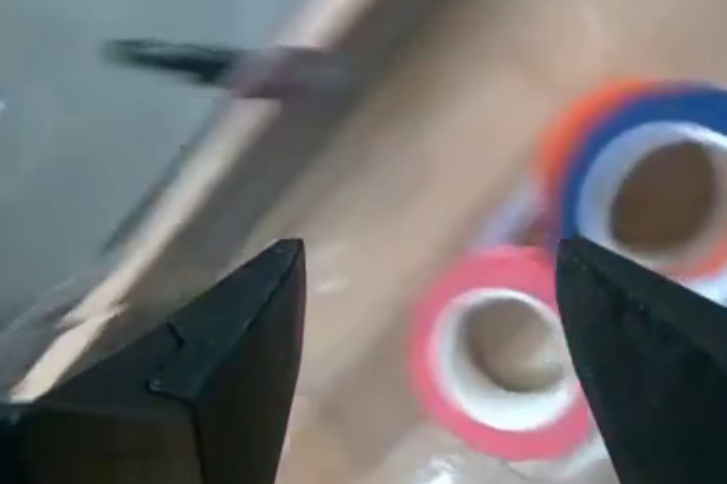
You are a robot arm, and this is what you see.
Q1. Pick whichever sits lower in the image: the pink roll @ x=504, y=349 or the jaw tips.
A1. the pink roll @ x=504, y=349

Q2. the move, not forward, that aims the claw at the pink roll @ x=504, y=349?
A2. 3.3 cm to the right; 8.5 cm down

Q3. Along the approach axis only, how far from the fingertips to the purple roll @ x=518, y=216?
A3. 9.9 cm

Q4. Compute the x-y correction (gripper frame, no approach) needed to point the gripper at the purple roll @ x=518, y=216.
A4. 3.7 cm to the right; 4.0 cm down

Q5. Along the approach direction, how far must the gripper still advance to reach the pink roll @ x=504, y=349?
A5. 8.6 cm

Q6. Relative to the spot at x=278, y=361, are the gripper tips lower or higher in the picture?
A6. higher

